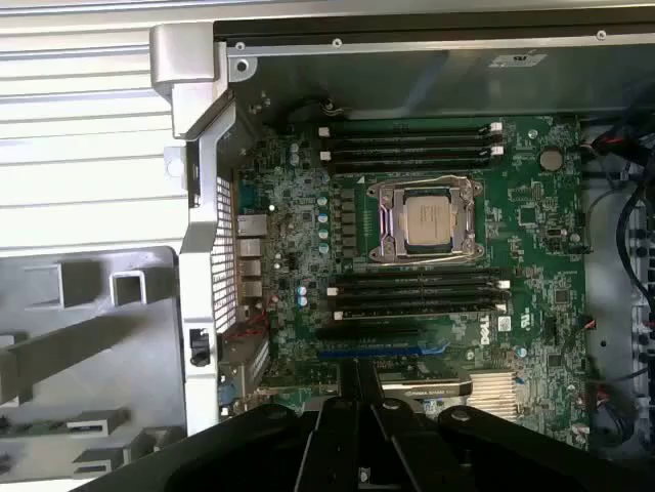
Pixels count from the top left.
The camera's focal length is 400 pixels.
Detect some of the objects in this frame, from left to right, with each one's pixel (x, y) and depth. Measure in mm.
1. black cable: [325, 105], 321 mm
2. black RAM slot: [346, 330], 359 mm
3. black RAM slot: [362, 303], 355 mm
4. black RAM slot: [374, 141], 355 mm
5. black RAM slot: [383, 288], 355 mm
6. black RAM slot: [390, 134], 353 mm
7. black RAM slot: [391, 295], 356 mm
8. black RAM slot: [412, 163], 355 mm
9. black RAM slot: [413, 152], 355 mm
10. silver CPU processor: [424, 220], 351 mm
11. black RAM slot: [428, 311], 347 mm
12. black RAM slot: [477, 276], 355 mm
13. silver heatsink: [493, 393], 353 mm
14. green motherboard: [501, 319], 359 mm
15. black cable: [615, 175], 355 mm
16. black cable: [621, 229], 339 mm
17. black cable: [625, 427], 355 mm

